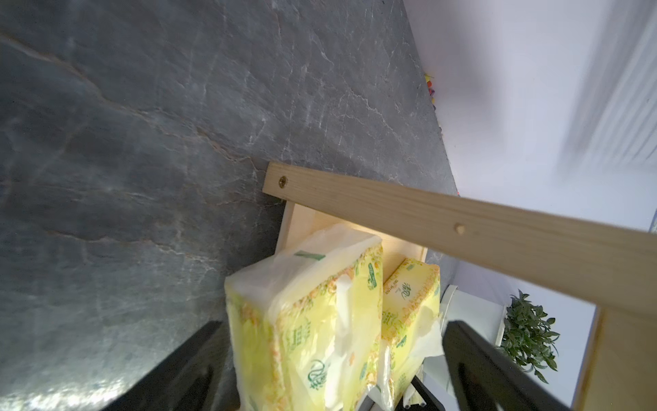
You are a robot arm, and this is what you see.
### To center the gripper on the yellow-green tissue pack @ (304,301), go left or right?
left

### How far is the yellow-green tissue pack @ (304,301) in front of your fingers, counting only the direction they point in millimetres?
approximately 19 mm

